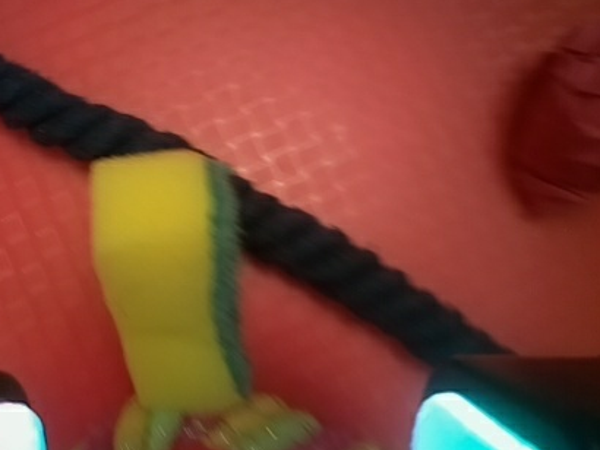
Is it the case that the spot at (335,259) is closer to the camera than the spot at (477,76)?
yep
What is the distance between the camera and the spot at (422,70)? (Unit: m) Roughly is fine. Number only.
0.16
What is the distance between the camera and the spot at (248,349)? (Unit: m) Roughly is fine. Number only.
0.14
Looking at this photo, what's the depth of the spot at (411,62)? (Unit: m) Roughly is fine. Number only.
0.16
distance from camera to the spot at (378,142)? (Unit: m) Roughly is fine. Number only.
0.16
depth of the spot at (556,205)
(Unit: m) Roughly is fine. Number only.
0.17
